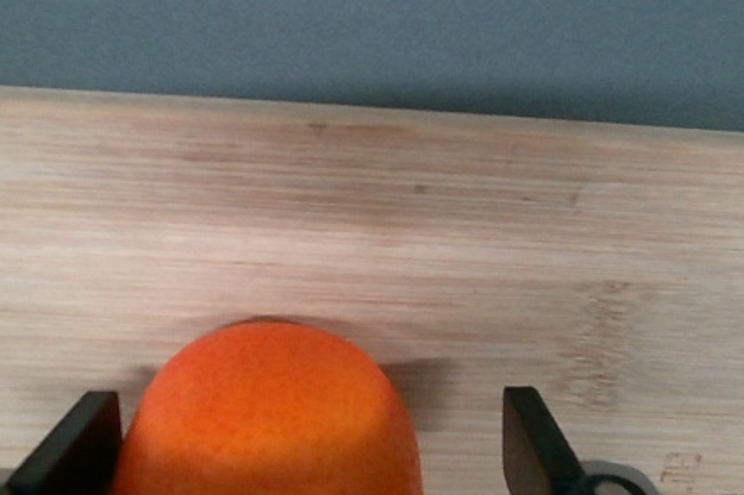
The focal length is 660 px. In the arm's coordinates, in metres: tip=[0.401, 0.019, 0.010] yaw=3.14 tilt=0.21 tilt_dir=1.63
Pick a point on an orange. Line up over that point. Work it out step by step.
Orange: pixel (270, 463)
Going straight down, the gripper lands at: (317, 390)
Error right in the image ≈ -0.005 m
Error up in the image ≈ 0.025 m, after correcting for the viewing angle (in raw pixels, the point is below the landing spot)
Image right, in the arm's axes = (cos(yaw), sin(yaw)) = (cos(3.14), sin(3.14)) = (-1.000, 0.002)
Image up, in the arm's axes = (-sin(yaw), cos(yaw)) = (-0.002, -1.000)
Move = error right × image right + error up × image up = -0.005 × (-1.000, 0.002) + 0.025 × (-0.002, -1.000) = (0.005, -0.025) m
New position = tip + move = (0.401, 0.019) + (0.005, -0.025) = (0.406, -0.006) m
Distance to move = √(0.005² + (-0.025)²) = 0.025 m
Lined up before moving (within 0.02 m)? 0.025 ≥ 0.02, so no
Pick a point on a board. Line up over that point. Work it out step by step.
Board: pixel (21, 244)
Going straight down, the gripper lands at: (317, 390)
Error right in the image ≈ -0.066 m
Error up in the image ≈ 0.051 m
Image right, in the arm's axes = (cos(yaw), sin(yaw)) = (cos(3.14), sin(3.14)) = (-1.000, 0.002)
Image up, in the arm's axes = (-sin(yaw), cos(yaw)) = (-0.002, -1.000)
Move = error right × image right + error up × image up = -0.066 × (-1.000, 0.002) + 0.051 × (-0.002, -1.000) = (0.066, -0.051) m
New position = tip + move = (0.401, 0.019) + (0.066, -0.051) = (0.467, -0.032) m
Distance to move = √(0.066² + (-0.051)²) = 0.083 m
Lined up before moving (within 0.02 m)? 0.083 ≥ 0.02, so no
